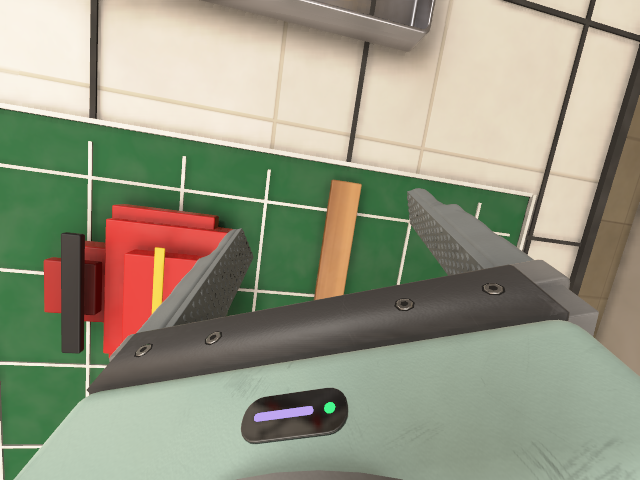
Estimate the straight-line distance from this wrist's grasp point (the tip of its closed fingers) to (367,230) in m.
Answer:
0.202

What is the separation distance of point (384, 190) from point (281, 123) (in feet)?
0.522

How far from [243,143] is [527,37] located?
0.405 m

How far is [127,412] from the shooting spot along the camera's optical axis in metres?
0.057

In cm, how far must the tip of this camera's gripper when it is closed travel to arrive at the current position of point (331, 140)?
20.7

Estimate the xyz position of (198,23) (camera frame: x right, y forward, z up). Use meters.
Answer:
(-0.138, 0.310, 0.245)

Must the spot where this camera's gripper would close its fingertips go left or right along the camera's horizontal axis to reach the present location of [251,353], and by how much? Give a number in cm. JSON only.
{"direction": "left", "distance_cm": 2.0}

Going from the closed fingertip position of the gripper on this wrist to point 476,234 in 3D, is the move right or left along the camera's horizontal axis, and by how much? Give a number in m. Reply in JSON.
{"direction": "right", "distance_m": 0.058}

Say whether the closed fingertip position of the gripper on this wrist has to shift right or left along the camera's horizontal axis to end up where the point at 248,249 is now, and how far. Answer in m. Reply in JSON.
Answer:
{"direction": "left", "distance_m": 0.053}

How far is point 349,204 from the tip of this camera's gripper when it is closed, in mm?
180

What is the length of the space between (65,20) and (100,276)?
0.908 feet

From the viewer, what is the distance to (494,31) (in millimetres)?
360

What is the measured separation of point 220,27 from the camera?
314mm

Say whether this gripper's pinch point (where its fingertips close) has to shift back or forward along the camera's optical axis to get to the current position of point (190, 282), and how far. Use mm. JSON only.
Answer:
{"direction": "back", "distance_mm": 57}

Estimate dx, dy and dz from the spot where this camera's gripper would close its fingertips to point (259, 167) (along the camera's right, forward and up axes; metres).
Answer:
(-0.079, 0.157, 0.081)

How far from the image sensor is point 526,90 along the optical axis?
14.98 inches

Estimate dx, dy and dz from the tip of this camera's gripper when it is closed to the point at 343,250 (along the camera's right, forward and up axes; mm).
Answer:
(28, 182, -23)

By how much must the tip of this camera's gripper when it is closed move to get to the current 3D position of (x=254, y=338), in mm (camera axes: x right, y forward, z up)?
(-20, -117, -34)

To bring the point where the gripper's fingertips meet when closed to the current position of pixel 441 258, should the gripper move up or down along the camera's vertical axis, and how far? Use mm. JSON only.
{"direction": "down", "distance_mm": 18}

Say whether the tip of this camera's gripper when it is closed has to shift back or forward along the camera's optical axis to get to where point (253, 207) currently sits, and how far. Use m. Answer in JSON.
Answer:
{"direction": "forward", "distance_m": 0.164}
